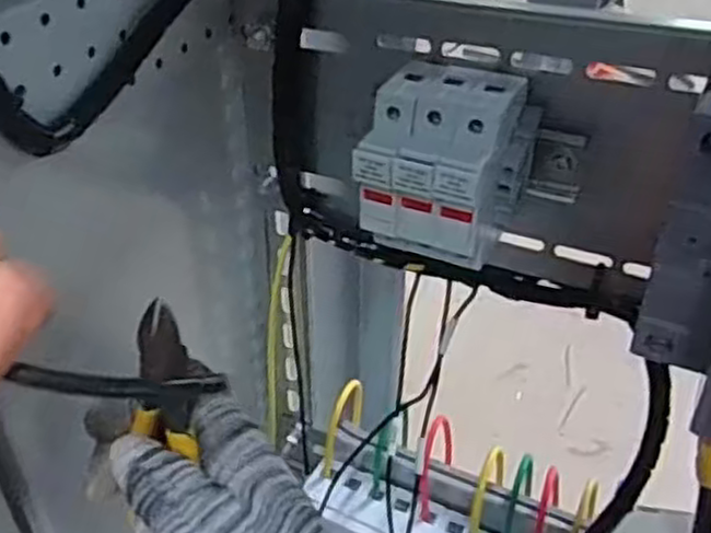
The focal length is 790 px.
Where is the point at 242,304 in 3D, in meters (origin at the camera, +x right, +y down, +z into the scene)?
(-0.079, 0.026, 0.529)

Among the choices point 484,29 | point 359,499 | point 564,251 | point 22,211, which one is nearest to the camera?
point 484,29

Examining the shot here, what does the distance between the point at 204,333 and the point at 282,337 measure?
60 mm

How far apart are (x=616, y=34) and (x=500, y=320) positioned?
1.700m

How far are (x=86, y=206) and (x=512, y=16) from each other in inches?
10.54

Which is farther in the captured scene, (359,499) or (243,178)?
(359,499)

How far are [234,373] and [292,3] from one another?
274 millimetres

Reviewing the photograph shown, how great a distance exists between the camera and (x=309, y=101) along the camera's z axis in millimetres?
407

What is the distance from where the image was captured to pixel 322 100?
0.412 m

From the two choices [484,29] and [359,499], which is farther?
[359,499]

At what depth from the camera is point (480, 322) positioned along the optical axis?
203.4 centimetres

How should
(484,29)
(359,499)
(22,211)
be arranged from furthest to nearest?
(359,499) → (22,211) → (484,29)

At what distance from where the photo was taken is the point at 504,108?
0.321 meters

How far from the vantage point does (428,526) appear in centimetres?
50.7

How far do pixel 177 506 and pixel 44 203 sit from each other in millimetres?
266

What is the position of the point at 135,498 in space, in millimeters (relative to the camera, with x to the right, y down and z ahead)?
(-73, 76, 252)

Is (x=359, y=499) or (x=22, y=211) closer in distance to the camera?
(x=22, y=211)

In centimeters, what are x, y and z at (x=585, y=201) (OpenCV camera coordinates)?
(10.3, -3.0, 37.5)

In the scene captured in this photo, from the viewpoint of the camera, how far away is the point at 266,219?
0.468 meters

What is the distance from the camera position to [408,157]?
1.058 feet

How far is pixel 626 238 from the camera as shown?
1.208 ft

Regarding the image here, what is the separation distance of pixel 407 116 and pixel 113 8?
129 mm

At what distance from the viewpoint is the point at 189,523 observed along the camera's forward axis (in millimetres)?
243
